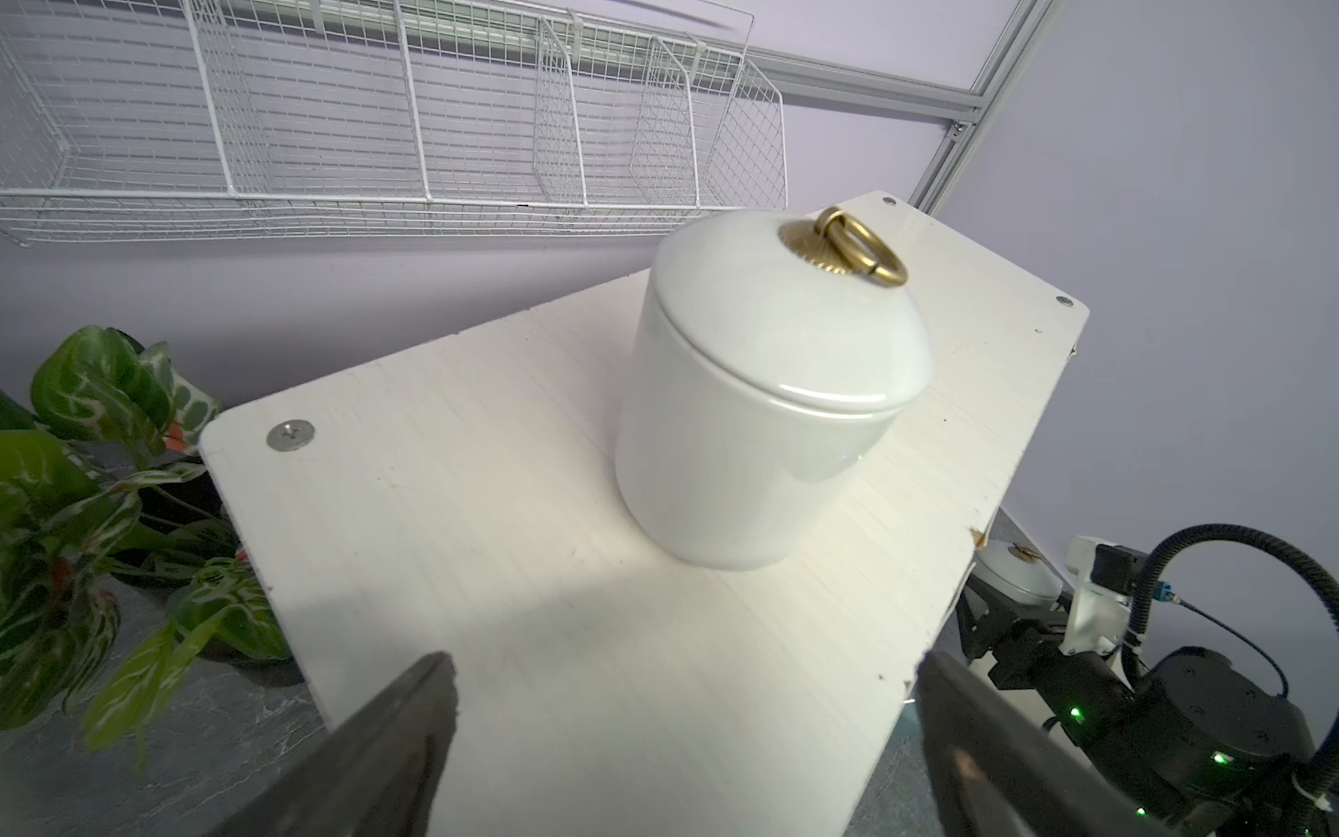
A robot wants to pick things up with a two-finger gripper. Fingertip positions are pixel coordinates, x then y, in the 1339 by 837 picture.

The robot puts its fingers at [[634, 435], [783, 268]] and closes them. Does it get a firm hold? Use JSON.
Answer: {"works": true}

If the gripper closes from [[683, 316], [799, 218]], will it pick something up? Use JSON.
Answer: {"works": false, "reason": "finger_hits_object"}

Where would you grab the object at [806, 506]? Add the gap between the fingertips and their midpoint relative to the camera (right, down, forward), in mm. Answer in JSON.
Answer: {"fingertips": [[608, 288], [939, 403]], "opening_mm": 90, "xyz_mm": [25, -16, 121]}

